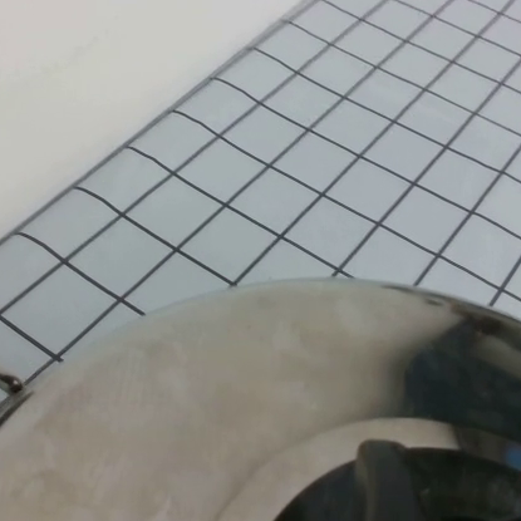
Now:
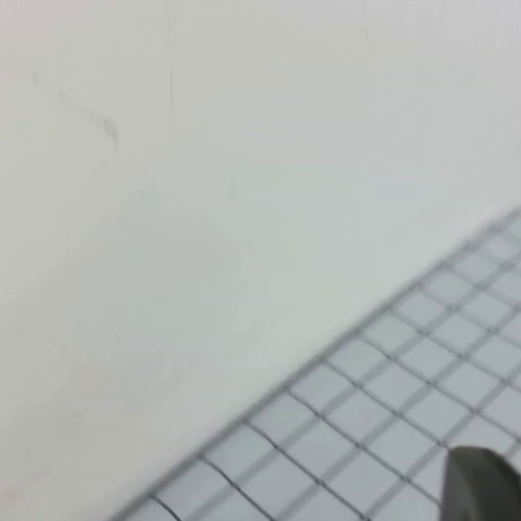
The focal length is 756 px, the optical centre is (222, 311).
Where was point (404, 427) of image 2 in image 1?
[280, 180]
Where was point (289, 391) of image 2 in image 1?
[136, 148]
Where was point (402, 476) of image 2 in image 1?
[279, 235]
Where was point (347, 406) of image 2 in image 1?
[209, 161]
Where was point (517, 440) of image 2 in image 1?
[410, 184]
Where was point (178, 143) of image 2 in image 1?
out of view
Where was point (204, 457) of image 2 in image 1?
[28, 233]
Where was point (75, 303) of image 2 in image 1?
out of view
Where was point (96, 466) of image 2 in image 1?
out of view
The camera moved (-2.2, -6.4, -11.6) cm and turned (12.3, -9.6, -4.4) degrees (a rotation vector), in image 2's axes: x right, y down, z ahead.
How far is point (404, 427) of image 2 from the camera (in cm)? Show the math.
In image 1: (280, 180)
Lens distortion: small
Without the rotation = (280, 180) rotated by (-12.3, 9.6, 4.4) degrees = (413, 352)
Disparity in y = 352 - 427 = -75 px
Pixels from centre = 352 - 311 = 41 px
Depth = (focal length · move down - pixels from centre · move ahead) / disparity = (756 · (-6.4) - 41 · (-11.6)) / (-75) = (-4838.4 - (-475.6)) / (-75) = -4362.8 / (-75) = 58.2 cm
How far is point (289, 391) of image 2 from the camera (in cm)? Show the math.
In image 1: (136, 148)
Lens distortion: small
Without the rotation = (136, 148) rotated by (-12.3, 9.6, 4.4) degrees = (270, 312)
Disparity in y = 312 - 391 = -79 px
Pixels from centre = 312 - 311 = 1 px
Depth = (focal length · move down - pixels from centre · move ahead) / disparity = (756 · (-6.4) - 1 · (-11.6)) / (-79) = (-4838.4 - (-11.6)) / (-79) = -4826.8 / (-79) = 61.1 cm
